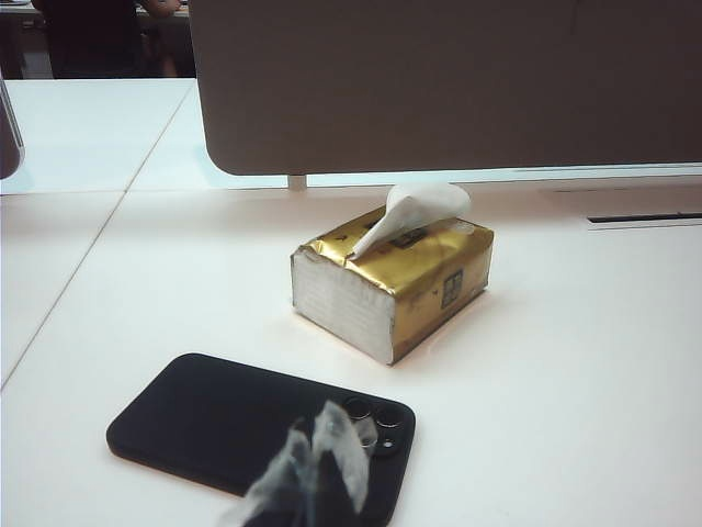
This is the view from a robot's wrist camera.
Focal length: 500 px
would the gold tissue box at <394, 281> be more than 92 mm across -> yes
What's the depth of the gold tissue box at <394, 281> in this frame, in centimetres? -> 32.2 cm
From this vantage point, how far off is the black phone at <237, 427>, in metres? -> 0.278 m
